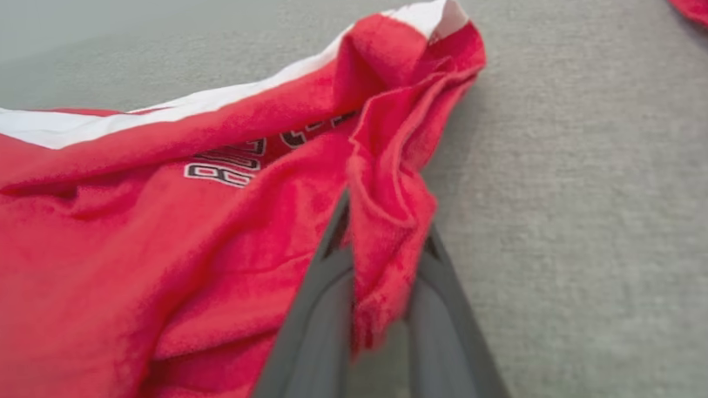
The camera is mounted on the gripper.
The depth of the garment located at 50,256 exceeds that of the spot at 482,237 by 3.4 cm.
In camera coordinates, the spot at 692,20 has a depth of 15.1 cm.
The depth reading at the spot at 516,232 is 12.4 cm.
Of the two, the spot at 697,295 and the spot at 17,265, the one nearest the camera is the spot at 697,295.
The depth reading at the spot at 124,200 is 16.3 cm.
